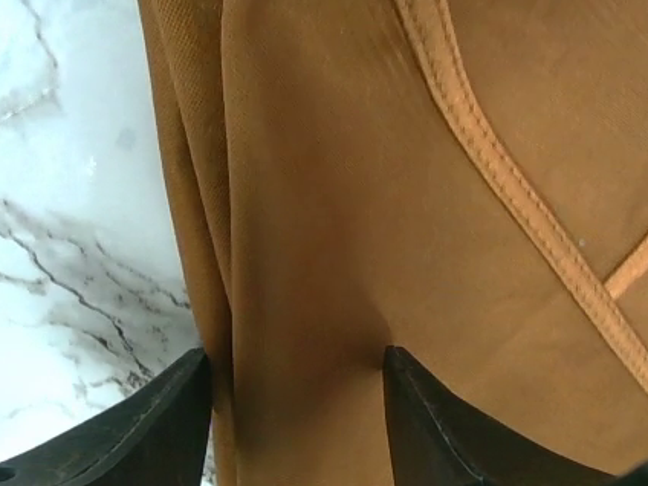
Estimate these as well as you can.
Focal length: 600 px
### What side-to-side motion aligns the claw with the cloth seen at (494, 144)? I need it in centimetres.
4.5 right

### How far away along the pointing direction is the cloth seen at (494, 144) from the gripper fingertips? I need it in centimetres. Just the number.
2.8

